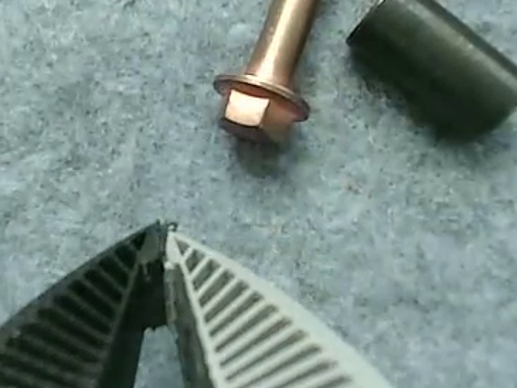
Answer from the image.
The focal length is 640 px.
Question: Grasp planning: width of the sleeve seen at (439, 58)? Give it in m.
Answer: 0.019

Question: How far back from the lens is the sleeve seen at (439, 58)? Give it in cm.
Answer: 12.7

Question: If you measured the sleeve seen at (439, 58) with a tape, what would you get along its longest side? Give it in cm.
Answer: 3.4

